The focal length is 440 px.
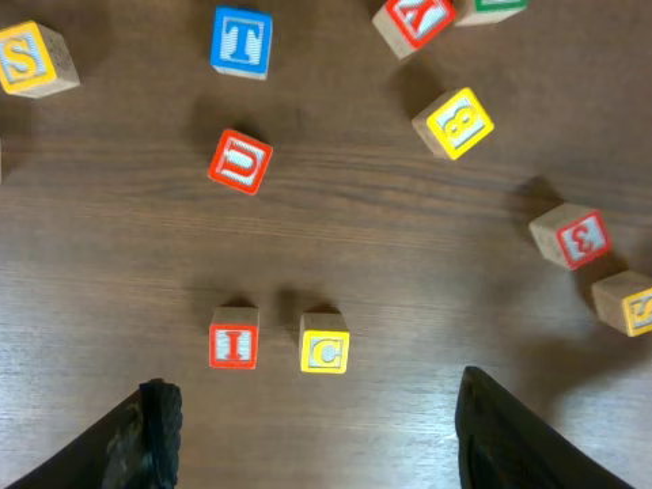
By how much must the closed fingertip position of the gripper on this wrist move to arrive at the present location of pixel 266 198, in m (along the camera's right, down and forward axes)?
(-0.033, -0.064, 0.195)

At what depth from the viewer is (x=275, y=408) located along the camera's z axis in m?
0.329

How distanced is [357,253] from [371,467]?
0.178 metres

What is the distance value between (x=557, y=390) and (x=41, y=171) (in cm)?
40.3

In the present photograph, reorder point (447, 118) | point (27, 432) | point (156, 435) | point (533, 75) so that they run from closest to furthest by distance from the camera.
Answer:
1. point (156, 435)
2. point (447, 118)
3. point (533, 75)
4. point (27, 432)

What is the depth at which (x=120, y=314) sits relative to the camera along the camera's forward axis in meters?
0.299

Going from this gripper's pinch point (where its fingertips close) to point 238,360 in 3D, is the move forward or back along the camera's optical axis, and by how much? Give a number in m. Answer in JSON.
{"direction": "forward", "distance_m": 0.189}

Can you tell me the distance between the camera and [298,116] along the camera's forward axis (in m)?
0.279

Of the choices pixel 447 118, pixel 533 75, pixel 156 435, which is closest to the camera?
pixel 156 435

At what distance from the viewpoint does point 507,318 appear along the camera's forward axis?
32.9 centimetres

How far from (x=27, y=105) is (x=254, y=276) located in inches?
6.98

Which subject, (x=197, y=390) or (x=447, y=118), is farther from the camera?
(x=197, y=390)

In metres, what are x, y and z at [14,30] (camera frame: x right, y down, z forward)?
(-0.165, -0.113, 0.223)

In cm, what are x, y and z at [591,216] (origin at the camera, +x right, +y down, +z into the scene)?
(16.6, -1.7, 28.3)

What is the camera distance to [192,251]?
293mm

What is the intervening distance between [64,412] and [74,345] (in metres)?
0.055

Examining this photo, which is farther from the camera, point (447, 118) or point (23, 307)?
point (23, 307)

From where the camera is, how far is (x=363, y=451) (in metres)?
0.346

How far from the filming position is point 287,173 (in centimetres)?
28.7

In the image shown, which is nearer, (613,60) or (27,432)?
(613,60)

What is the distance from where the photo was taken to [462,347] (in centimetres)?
33.2

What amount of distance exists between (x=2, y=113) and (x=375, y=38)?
0.235 meters

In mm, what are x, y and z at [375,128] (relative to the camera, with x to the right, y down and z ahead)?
(31, -75, 286)

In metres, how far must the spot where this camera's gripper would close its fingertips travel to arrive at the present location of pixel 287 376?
0.238

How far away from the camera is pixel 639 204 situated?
0.317 m

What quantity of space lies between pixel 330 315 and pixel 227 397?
100 mm

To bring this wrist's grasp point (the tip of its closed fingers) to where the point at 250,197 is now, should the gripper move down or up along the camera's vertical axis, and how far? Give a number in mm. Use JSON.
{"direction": "up", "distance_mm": 65}
